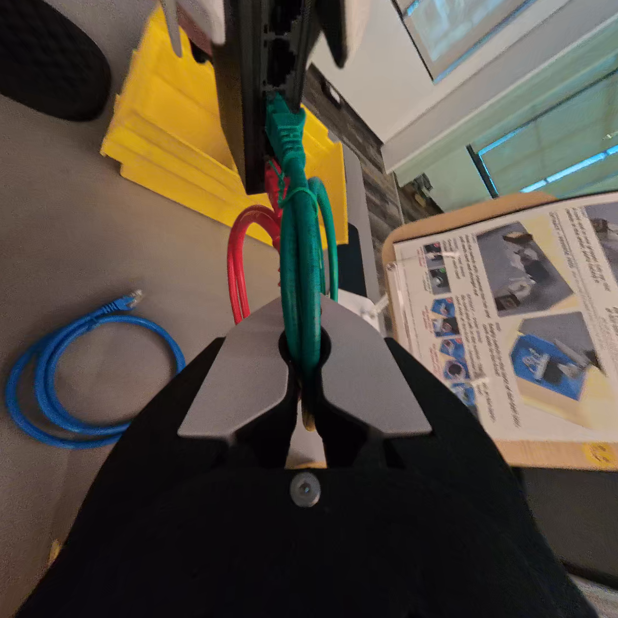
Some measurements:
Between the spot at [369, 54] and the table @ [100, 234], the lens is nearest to the table @ [100, 234].
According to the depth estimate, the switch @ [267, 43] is 0.08m from the camera.
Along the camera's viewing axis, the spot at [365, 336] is 0.10m out.
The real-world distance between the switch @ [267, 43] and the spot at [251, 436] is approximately 0.12m.
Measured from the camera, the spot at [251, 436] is 0.07m away.
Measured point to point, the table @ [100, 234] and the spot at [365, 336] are 0.30m apart.
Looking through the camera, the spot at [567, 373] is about 0.29m away.
